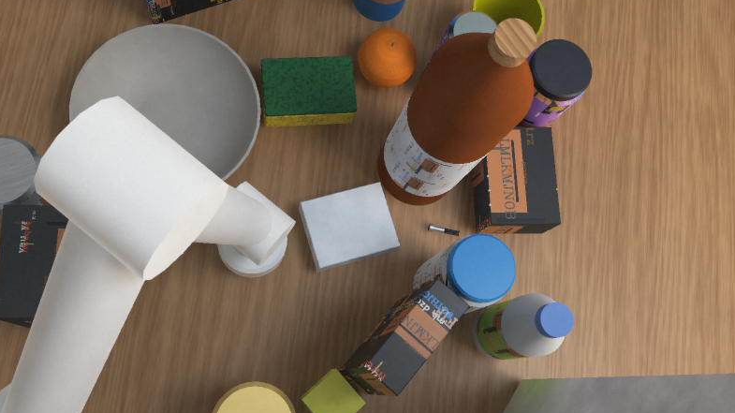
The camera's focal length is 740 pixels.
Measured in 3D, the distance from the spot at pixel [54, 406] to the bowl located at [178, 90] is 467 mm.
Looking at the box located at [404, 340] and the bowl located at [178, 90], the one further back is the bowl.
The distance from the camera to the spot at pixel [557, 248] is 815 mm.
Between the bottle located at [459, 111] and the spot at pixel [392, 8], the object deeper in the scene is the spot at pixel [392, 8].
